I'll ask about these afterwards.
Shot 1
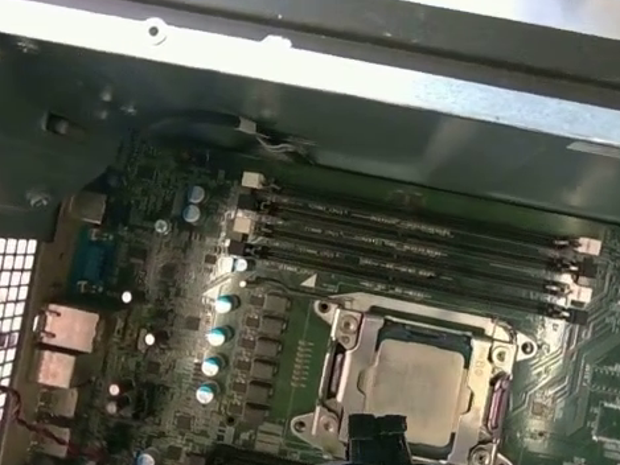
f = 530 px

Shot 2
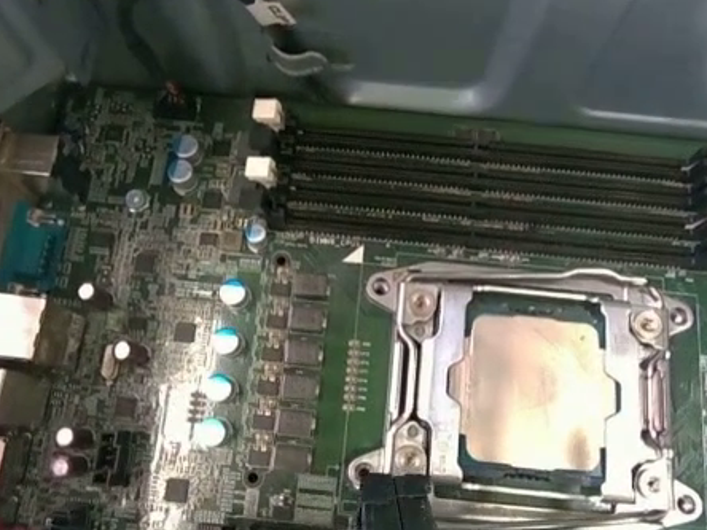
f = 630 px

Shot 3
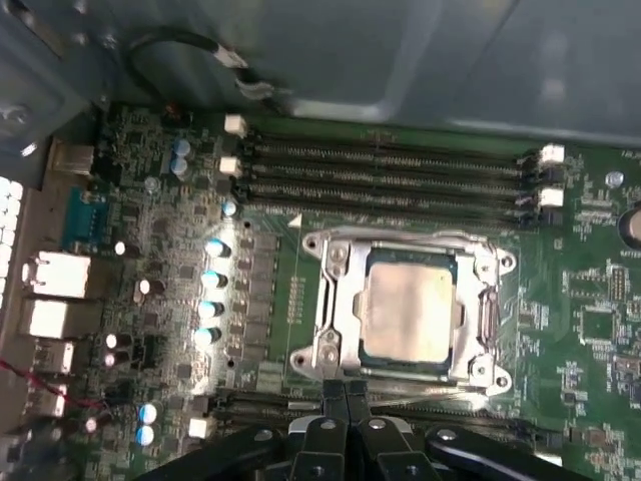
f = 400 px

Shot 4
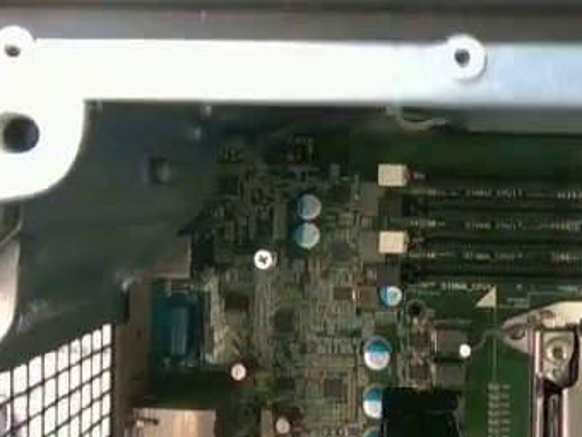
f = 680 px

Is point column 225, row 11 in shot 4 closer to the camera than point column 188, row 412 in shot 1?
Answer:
Yes.
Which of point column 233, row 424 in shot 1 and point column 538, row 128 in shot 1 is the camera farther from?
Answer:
Point column 233, row 424 in shot 1.
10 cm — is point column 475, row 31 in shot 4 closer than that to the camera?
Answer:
Yes.
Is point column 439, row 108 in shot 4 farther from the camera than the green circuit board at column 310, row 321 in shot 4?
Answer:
No.
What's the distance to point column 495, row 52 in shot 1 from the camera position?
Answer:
Around 9.0 cm.
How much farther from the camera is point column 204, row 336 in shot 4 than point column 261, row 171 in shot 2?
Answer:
4.1 cm.
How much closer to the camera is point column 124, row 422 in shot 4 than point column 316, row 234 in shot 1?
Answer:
3.8 cm.
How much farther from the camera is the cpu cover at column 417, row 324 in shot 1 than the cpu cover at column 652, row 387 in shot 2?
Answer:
4.4 cm.
